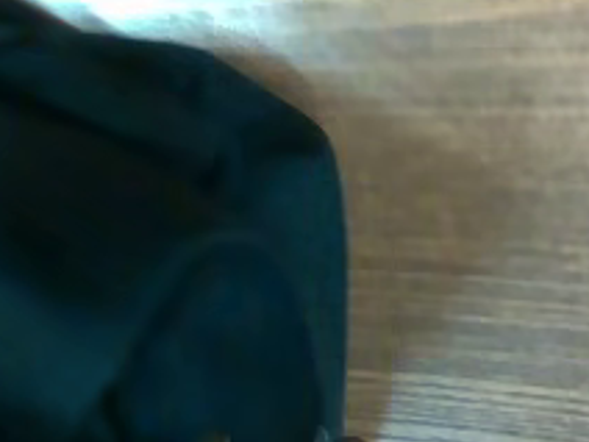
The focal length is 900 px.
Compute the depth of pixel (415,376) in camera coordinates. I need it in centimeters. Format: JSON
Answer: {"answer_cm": 22}
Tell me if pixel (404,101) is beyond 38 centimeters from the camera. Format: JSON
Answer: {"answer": false}
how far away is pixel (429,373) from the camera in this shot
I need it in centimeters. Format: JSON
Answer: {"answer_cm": 22}
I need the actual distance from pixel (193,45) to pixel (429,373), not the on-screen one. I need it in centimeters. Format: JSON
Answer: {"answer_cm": 10}
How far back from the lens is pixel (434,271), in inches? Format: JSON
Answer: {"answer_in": 8}
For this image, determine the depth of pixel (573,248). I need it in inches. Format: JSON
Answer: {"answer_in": 8}
